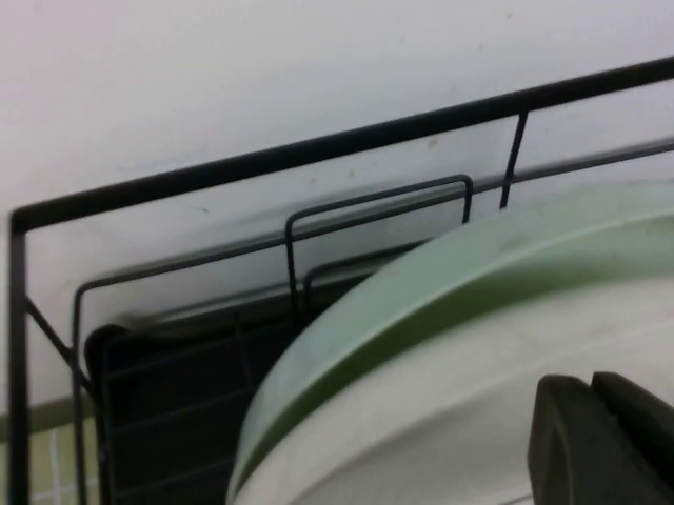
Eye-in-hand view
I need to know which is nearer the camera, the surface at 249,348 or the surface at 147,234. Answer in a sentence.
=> The surface at 147,234 is nearer the lens.
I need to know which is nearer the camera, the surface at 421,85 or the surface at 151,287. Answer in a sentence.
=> The surface at 421,85 is nearer the lens.
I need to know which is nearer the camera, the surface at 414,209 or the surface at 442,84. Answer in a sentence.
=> The surface at 442,84 is nearer the lens.
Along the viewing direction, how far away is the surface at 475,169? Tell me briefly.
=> Approximately 34.1cm.
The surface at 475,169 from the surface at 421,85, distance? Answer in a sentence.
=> My estimate is 8.0cm.
